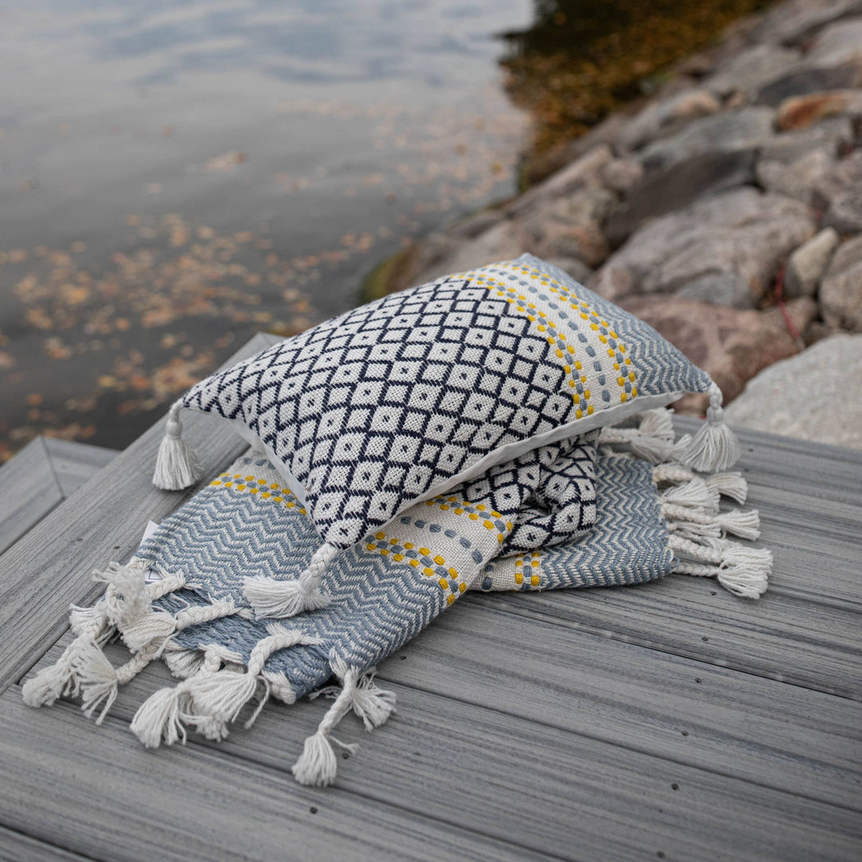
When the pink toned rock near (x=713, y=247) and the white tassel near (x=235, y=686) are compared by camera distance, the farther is the pink toned rock.
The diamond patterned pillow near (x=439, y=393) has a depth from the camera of 1.065 m.
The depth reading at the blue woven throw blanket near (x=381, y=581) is 1.063 m.
